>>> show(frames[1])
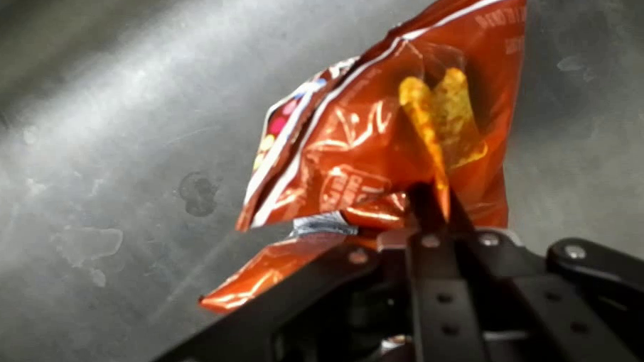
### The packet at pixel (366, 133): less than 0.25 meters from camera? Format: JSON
{"value": true}

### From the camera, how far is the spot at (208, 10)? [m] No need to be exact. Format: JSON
{"value_m": 0.24}

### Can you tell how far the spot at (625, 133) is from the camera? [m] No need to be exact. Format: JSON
{"value_m": 0.26}

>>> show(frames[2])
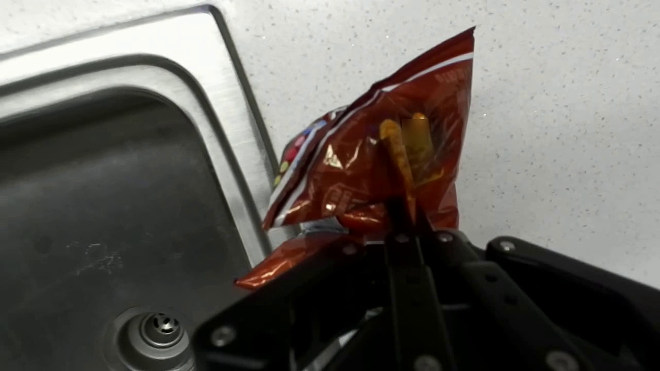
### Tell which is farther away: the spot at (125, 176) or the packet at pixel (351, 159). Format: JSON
{"value": "spot at (125, 176)"}

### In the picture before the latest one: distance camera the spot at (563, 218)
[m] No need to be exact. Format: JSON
{"value_m": 0.28}

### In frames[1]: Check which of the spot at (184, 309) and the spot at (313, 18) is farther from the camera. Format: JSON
{"value": "spot at (184, 309)"}

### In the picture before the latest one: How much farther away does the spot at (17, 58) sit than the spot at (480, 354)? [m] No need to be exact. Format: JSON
{"value_m": 0.16}

